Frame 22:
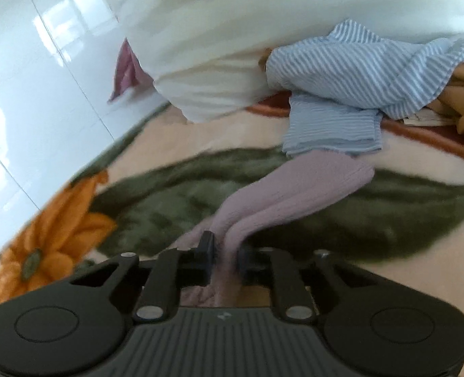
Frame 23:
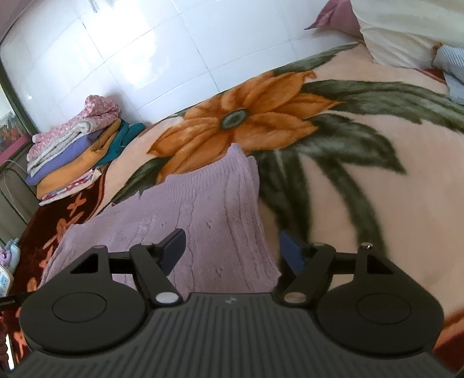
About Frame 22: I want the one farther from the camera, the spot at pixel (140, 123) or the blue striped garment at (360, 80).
The spot at pixel (140, 123).
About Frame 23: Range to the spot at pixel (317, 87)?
45.5 cm.
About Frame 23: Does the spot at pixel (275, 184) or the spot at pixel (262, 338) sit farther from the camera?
The spot at pixel (275, 184).
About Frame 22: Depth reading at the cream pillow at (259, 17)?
28.0 cm.
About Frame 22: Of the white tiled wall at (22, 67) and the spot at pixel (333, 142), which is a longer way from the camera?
The white tiled wall at (22, 67).
